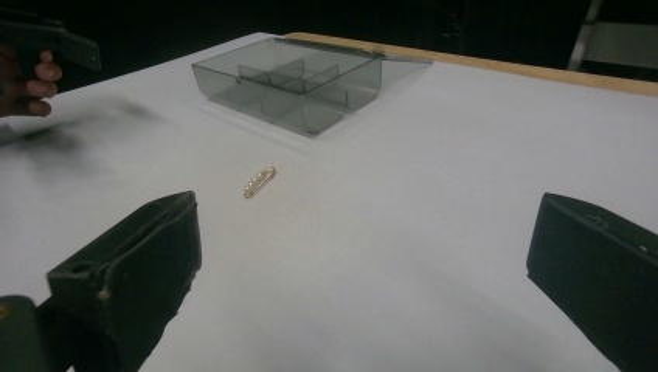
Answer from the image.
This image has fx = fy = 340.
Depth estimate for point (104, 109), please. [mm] Maybe 419 millimeters.
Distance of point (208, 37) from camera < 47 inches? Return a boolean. True
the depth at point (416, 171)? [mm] 268 millimeters.
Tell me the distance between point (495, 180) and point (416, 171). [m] That's roughly 0.058 meters.
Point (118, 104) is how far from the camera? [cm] It's roughly 42.8 centimeters from the lens.
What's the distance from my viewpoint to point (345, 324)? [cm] It's roughly 17.1 centimeters from the lens.
